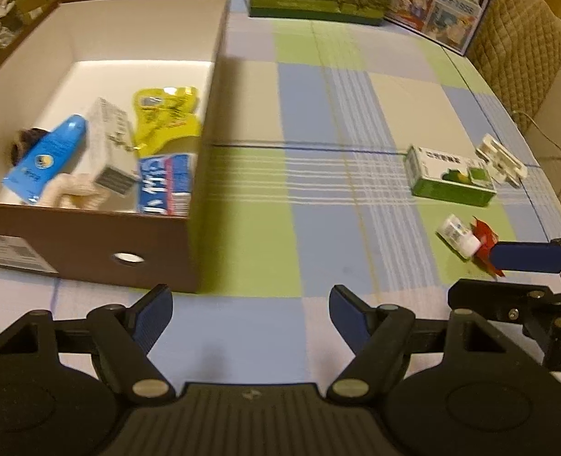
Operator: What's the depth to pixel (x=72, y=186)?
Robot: 0.236 m.
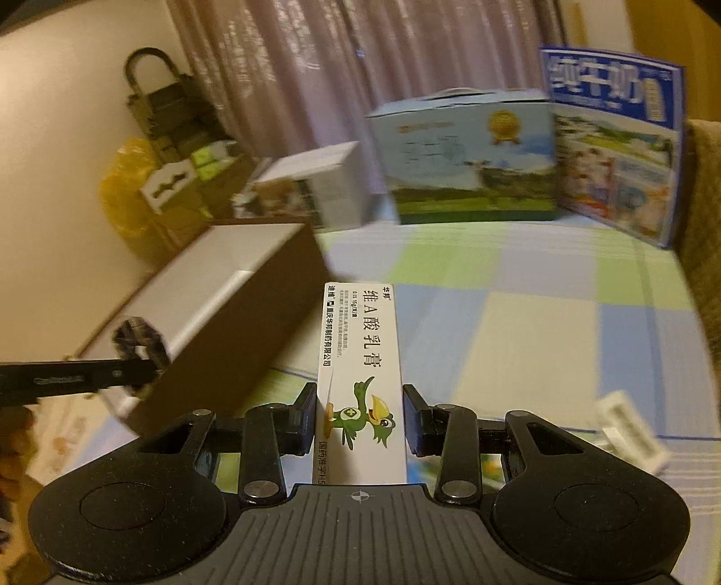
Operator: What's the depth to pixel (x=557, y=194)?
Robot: 0.454 m.
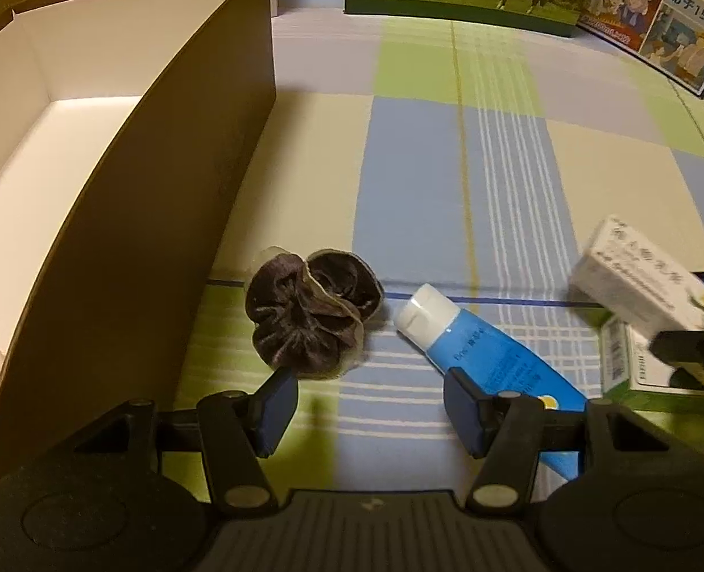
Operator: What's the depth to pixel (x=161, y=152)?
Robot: 0.143 m.
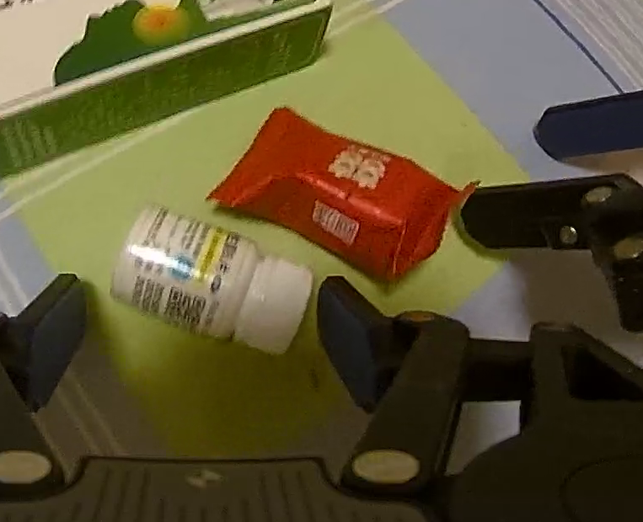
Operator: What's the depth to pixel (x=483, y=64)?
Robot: 0.217 m.
